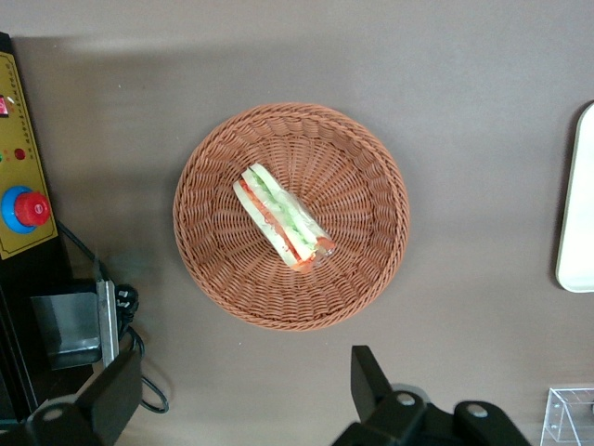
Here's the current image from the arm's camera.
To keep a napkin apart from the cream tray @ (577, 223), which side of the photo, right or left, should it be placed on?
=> Left.
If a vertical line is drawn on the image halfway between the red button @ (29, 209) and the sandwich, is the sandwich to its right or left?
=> Right.
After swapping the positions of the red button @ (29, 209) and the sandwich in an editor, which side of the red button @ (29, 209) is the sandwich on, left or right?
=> Left.
